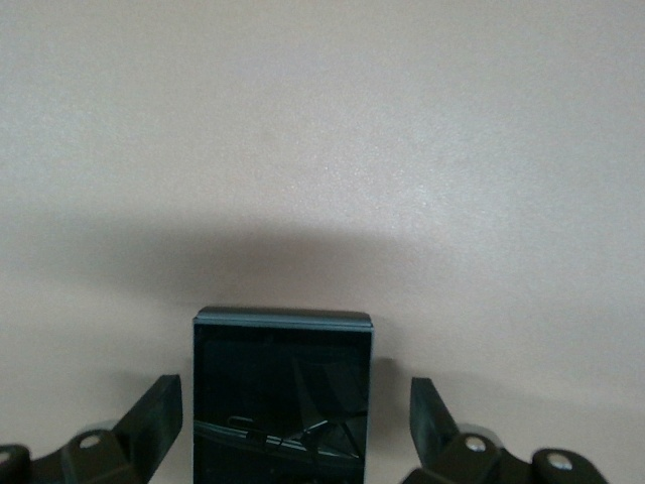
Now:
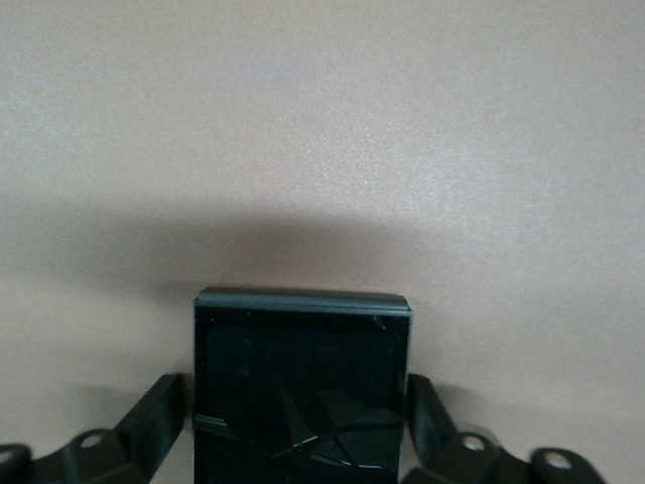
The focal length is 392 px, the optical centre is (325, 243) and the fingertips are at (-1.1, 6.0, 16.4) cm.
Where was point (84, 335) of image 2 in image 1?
[100, 327]
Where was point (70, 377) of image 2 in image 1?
[85, 361]
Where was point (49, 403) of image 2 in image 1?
[68, 384]
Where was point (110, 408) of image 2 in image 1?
[124, 390]
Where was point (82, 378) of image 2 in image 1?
[97, 362]
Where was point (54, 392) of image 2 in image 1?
[73, 374]
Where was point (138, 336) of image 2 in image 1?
[149, 330]
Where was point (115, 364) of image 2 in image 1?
[128, 352]
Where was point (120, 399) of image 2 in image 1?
[133, 382]
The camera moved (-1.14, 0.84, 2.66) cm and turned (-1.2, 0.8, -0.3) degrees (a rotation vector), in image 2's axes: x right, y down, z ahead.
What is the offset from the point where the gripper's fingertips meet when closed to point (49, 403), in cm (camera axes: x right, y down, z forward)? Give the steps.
In image 1: (68, 384)
Lens distortion: too large to triangulate
Estimated depth: about 14.6 cm
Right of the camera: about -10.4 cm
Down from the camera: about 6.1 cm
Offset = (right, down, depth) - fingertips = (-10.4, 6.1, 14.6) - (-1.1, 6.0, 16.4) = (-9.3, 0.1, -1.8) cm
Between the fingers? no
